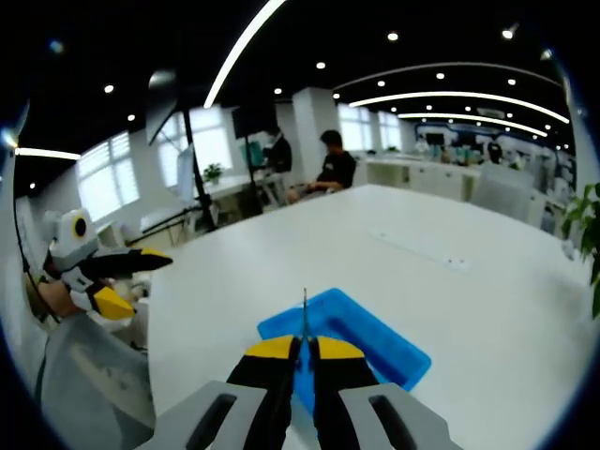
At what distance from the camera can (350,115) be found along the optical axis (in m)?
4.548

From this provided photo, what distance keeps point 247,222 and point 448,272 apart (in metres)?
0.687

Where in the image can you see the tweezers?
[305, 318]

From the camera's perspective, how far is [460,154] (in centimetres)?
334.1

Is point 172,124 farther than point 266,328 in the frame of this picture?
Yes

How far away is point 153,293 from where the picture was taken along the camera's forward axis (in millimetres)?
379

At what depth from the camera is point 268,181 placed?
7.022ft

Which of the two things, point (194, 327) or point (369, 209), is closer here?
point (194, 327)

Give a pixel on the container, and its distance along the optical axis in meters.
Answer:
[389, 352], 0.189 meters

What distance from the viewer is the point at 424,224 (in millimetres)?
553

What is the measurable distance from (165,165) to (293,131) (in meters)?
2.879

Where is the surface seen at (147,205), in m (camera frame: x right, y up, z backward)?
(-3.015, 0.658, -2.967)

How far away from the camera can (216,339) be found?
0.873 ft

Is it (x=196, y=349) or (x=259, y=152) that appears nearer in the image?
(x=196, y=349)

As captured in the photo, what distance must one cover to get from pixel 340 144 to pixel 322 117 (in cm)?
205.6

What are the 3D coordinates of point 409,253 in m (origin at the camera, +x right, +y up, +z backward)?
(0.252, -0.033, -0.423)

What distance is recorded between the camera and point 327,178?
6.556 ft

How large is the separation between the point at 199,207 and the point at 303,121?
3570mm

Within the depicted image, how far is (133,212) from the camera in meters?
2.822
